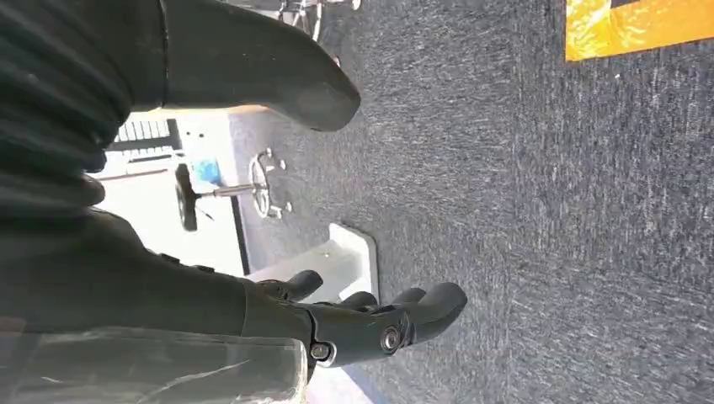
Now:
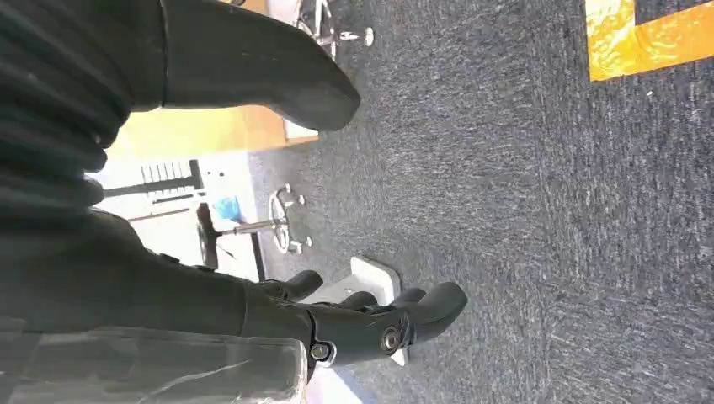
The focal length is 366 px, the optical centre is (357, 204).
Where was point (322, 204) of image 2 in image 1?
[303, 169]
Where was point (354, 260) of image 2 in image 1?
[332, 226]
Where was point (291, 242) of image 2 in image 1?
[271, 207]
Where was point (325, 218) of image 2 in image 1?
[305, 184]
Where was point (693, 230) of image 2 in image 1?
[642, 207]
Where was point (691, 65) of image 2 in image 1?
[656, 51]
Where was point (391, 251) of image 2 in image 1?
[368, 218]
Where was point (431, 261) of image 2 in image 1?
[406, 229]
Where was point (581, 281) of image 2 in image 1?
[542, 252]
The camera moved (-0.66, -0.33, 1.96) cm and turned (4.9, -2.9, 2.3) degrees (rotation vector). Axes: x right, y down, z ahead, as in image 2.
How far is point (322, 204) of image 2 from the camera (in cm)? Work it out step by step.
Same point in image 1: (303, 169)
Lens distortion: small
With the camera's turn undone = (303, 169) rotated by (-4.9, 2.9, -2.3) degrees = (321, 202)
Disparity in y = 202 - 204 = -2 px, too small to triangulate
Depth ≈ 145.6 cm
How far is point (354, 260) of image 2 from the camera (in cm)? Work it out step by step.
Same point in image 1: (332, 226)
Lens distortion: small
With the camera's turn undone = (332, 226) rotated by (-4.9, 2.9, -2.3) degrees = (352, 258)
Disparity in x = 352 - 354 = -2 px, too small to triangulate
Depth ≈ 128.3 cm
